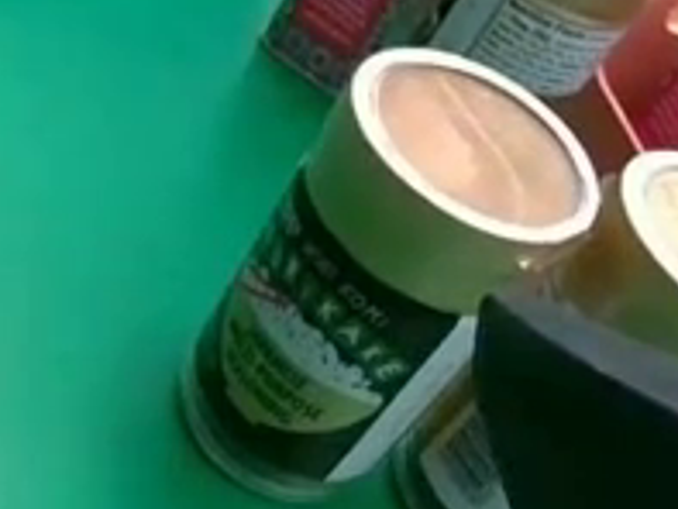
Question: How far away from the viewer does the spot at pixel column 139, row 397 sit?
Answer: It's about 30.3 cm away.

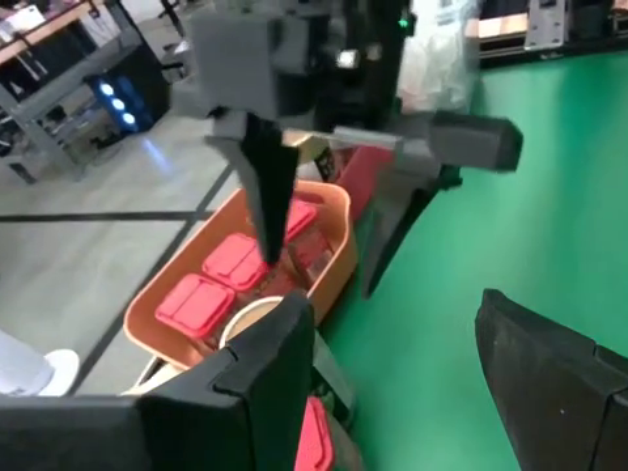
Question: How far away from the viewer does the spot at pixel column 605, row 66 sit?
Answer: It's about 55.6 cm away.

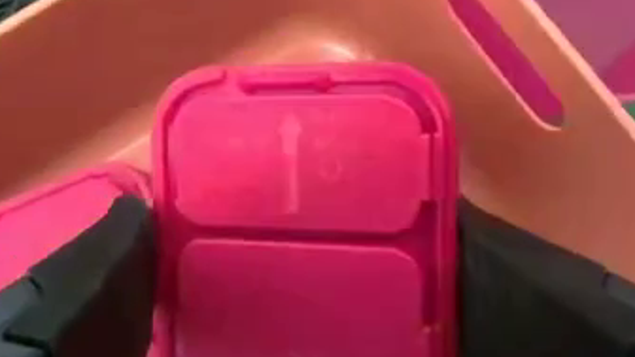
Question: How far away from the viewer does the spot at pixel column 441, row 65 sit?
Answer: It's about 17.5 cm away.

